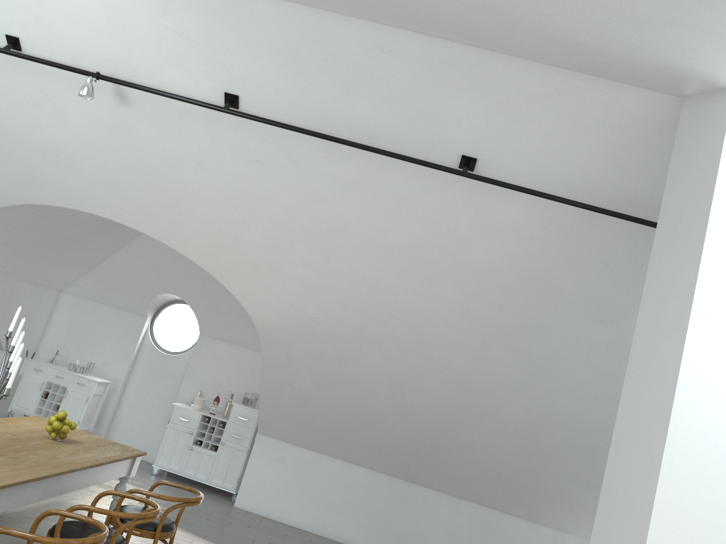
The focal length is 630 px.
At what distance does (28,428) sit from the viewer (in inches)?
187

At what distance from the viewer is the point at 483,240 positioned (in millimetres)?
5117

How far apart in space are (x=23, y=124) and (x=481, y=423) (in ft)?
17.4

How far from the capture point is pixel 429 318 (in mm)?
5838

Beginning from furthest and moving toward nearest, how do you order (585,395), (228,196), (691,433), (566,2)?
1. (585,395)
2. (228,196)
3. (691,433)
4. (566,2)

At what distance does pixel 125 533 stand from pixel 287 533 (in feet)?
7.23

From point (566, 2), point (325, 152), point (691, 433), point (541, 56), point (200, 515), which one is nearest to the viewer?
point (566, 2)

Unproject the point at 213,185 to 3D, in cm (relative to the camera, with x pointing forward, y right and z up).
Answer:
(551, -131, 60)

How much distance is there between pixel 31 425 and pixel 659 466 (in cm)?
445

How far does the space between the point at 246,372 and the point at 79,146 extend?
13.8 ft

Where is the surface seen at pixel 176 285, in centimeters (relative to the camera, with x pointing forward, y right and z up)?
(854, -254, -44)

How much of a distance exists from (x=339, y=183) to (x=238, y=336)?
4.32 m

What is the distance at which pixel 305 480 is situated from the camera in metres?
7.76

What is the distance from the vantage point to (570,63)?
383 cm

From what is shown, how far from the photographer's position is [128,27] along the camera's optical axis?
4738 millimetres

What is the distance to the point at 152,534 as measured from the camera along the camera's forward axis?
173 inches

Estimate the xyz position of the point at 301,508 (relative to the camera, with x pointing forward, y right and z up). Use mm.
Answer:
(7692, -751, -3125)

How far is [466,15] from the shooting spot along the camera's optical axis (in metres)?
3.23

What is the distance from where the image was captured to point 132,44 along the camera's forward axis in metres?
4.82

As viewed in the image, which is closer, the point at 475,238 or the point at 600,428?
the point at 475,238

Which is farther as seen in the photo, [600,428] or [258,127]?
[600,428]

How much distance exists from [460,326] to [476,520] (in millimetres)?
3145

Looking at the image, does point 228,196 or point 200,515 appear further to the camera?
point 200,515
